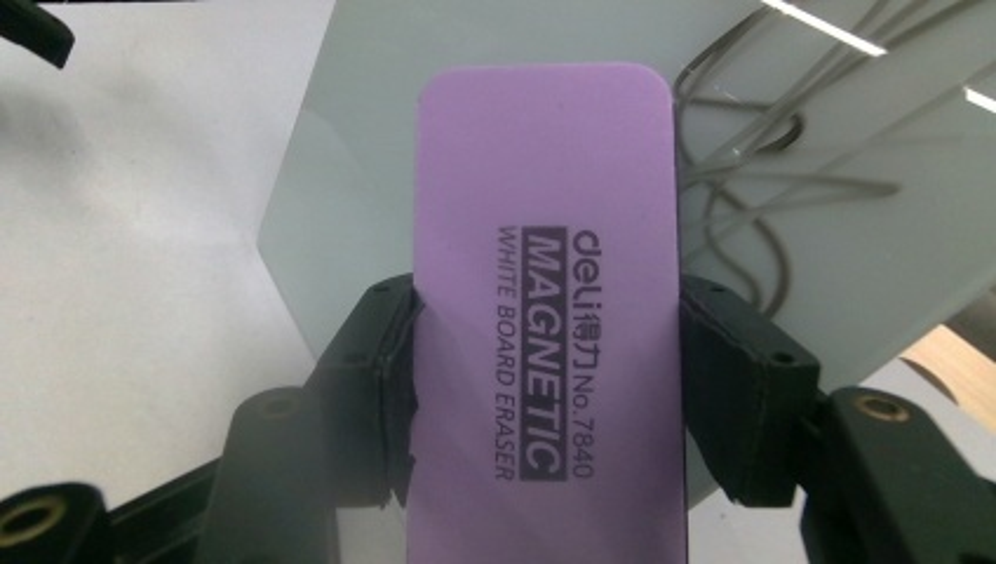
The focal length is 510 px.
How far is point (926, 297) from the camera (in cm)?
9.1
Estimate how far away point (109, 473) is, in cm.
18.5
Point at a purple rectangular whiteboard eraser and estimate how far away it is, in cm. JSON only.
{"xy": [548, 428], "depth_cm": 8.2}
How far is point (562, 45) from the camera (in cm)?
13.7
